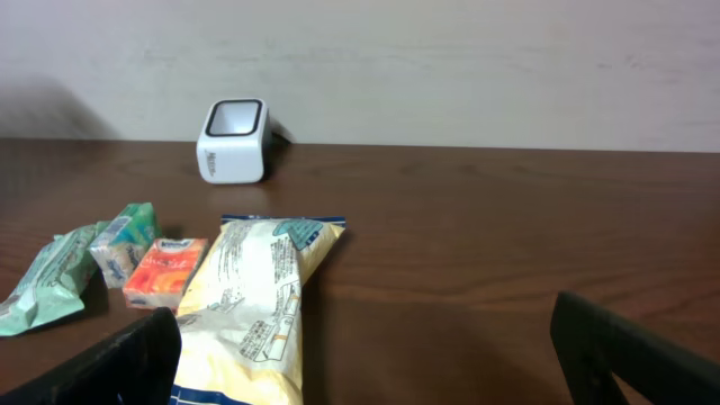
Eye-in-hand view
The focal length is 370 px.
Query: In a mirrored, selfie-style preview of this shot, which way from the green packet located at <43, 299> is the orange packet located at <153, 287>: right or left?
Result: Left.
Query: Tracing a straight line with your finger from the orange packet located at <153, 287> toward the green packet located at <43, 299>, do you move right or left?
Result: Left.
